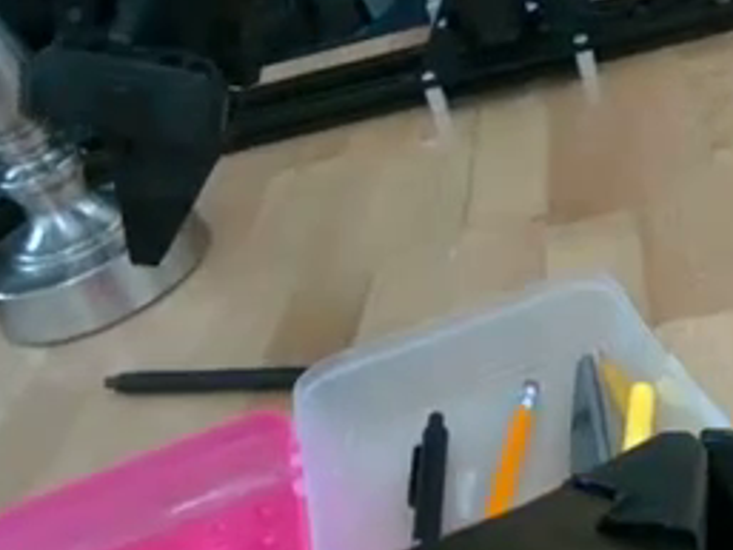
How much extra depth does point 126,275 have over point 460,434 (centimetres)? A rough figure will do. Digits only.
20

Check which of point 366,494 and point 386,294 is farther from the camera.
point 386,294

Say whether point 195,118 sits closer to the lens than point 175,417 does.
Yes

